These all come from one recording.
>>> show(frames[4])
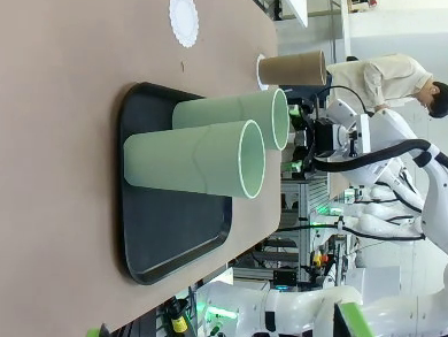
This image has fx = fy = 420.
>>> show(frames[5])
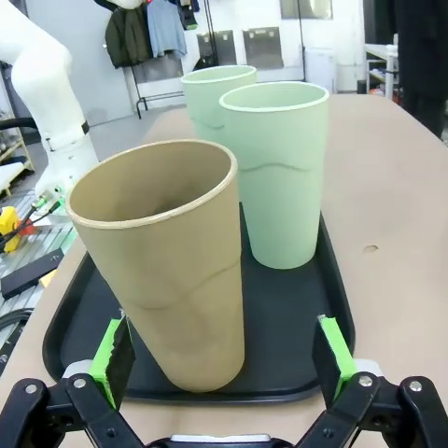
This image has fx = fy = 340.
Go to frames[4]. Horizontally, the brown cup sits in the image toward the right.
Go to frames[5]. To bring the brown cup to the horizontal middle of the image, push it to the right.
